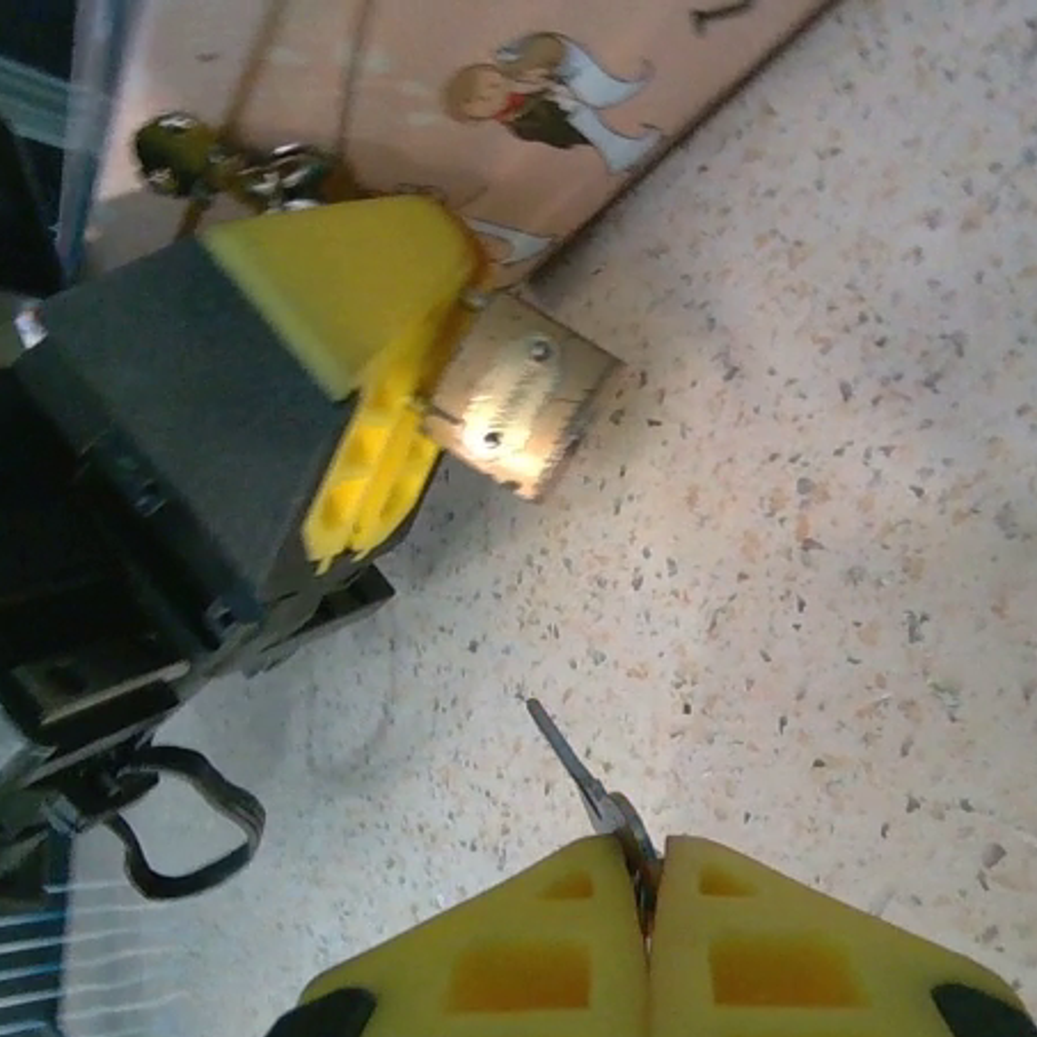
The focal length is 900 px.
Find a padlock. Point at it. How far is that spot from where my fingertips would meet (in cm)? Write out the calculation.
Where the fingertips would meet: at (650, 891), depth ~ 9.3 cm
Padlock: at (516, 417), depth ~ 15.3 cm
Forward = object depth - fingertip depth = 15.3 - 9.3 = 6.0 cm
Right of the fingertips ~ -2.2 cm
Down from the fingertips ~ -5.9 cm
Straight-line distance = sqrt(forward**2 + right**2 + down**2) = sqrt(6.0**2 + (-2.2)**2 + (-5.9)**2) = 8.7 cm
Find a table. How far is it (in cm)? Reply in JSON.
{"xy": [1001, 458], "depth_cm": 11.7}
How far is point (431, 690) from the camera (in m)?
0.23
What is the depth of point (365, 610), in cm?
20.5
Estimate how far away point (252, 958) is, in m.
0.32
